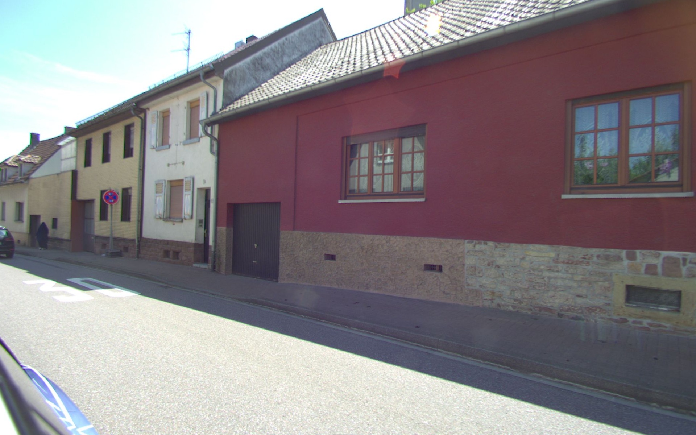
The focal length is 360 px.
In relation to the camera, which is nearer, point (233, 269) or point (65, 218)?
point (233, 269)

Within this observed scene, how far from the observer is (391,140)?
8.06 m

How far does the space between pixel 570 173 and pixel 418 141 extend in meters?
2.96

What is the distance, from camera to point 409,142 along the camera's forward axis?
7.81m

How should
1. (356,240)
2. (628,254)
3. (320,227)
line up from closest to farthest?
(628,254) < (356,240) < (320,227)

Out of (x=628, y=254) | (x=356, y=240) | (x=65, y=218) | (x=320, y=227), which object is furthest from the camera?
(x=65, y=218)

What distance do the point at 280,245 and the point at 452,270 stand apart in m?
5.01

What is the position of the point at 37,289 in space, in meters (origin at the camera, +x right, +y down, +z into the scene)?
(-7.35, 1.70, 8.71)

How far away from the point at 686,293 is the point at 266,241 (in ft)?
28.3

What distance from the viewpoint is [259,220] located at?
1050cm

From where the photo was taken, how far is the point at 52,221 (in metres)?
21.7

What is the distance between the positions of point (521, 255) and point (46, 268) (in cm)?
1599

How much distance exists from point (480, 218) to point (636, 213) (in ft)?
7.02

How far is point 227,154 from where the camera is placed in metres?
11.2

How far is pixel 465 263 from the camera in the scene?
6495 mm

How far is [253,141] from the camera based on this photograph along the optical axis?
10.3 m

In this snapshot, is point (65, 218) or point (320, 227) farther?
point (65, 218)

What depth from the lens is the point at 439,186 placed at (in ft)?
22.5

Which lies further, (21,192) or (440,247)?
(21,192)

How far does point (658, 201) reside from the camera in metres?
4.90

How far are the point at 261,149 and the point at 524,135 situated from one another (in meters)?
6.75

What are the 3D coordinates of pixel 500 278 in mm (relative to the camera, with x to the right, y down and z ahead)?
(2664, 1026, 6110)

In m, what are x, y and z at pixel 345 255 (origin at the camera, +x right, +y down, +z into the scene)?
(0.06, 0.85, 8.16)
